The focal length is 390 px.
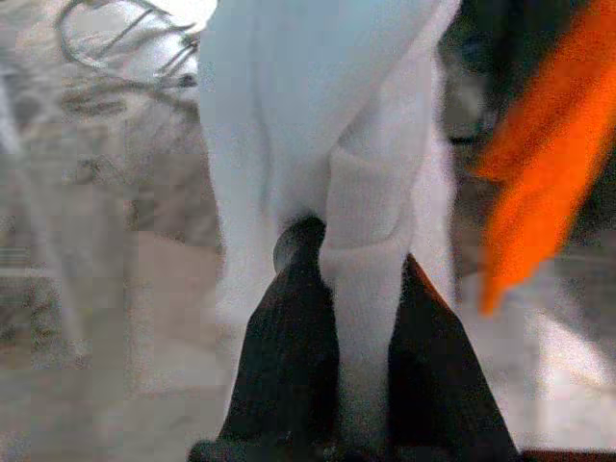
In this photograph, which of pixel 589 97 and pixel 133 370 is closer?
pixel 589 97

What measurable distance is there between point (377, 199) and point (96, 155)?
1.14m

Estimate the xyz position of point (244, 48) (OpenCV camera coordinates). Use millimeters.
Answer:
(-13, -36, 79)

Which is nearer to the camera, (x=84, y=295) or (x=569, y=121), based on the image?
(x=569, y=121)

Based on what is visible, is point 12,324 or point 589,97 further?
point 12,324

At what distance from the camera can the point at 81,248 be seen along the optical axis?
86.9 centimetres

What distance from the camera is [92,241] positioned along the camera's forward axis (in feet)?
2.88

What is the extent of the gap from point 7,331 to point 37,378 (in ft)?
0.42

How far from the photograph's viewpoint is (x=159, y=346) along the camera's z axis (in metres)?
0.76

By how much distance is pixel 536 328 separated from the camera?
0.75 meters

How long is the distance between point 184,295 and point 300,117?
2.631ft

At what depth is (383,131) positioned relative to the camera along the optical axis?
0.199ft

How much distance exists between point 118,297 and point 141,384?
0.19m

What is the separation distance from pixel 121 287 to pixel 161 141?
423mm

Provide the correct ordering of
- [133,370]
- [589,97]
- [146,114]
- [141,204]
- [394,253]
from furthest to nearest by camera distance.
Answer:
[146,114] > [141,204] > [133,370] > [589,97] > [394,253]

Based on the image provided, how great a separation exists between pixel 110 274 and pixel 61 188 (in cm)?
30.4

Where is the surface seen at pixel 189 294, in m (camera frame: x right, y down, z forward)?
(-0.250, 0.140, 0.810)

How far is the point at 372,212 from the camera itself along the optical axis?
0.06 metres

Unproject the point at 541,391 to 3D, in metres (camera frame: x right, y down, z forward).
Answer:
(0.405, 0.288, 0.680)

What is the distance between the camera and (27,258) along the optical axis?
0.86 m

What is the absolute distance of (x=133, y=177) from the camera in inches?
38.53

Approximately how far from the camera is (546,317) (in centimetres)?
76.3

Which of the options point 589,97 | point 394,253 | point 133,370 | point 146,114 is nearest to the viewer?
point 394,253
